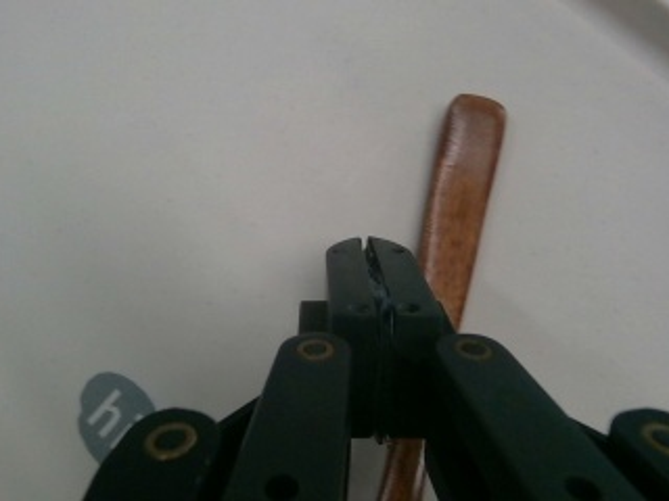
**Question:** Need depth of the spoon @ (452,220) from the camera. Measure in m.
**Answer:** roughly 0.120m

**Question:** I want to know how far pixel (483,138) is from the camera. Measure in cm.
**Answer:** roughly 12.4cm

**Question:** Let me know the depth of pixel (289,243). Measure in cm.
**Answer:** roughly 12.2cm

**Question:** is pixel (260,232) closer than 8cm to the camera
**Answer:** no

